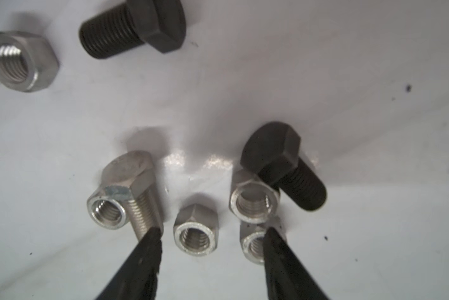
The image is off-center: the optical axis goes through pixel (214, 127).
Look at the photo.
(1) Report the 3D vector pointing from the gripper's fingertips to the silver nut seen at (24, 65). Axes: x right, y down, z forward. Units: centimeters.
Solution: (-8.7, -7.4, 0.3)
